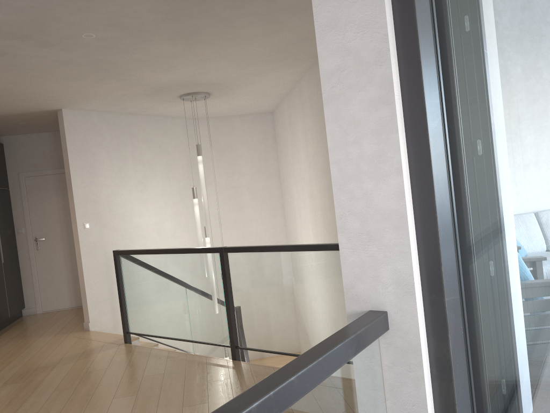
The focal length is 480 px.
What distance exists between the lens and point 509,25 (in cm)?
116

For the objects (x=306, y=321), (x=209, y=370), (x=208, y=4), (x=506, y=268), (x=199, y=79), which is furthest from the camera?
(x=199, y=79)

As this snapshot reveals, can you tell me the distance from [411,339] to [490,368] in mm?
250

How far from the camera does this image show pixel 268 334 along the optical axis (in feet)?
13.0

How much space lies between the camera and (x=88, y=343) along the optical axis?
5232 millimetres

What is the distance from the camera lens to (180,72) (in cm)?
471

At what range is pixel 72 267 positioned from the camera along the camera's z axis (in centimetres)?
727

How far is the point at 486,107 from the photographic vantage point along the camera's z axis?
3.95 ft

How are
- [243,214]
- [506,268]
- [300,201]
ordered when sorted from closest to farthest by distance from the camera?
[506,268] → [300,201] → [243,214]

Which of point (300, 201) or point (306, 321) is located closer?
point (306, 321)

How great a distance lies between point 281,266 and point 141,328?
1989mm

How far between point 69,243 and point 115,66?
3898mm

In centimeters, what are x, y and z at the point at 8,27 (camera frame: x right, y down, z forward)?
(-175, -117, 312)

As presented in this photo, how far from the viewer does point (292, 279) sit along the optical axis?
3.76 m

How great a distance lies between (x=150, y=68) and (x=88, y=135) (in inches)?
77.5

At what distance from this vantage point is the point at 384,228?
1213mm

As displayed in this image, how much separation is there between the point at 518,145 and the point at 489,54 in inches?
9.4

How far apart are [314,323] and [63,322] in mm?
4225

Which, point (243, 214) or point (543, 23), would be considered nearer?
point (543, 23)

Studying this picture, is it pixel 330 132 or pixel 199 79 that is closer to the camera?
pixel 330 132

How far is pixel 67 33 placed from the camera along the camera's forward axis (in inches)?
131

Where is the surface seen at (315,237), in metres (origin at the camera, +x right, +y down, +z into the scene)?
(0.49, 0.39, 5.84)

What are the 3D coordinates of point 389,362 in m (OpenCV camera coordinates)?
(0.30, 0.41, 1.24)
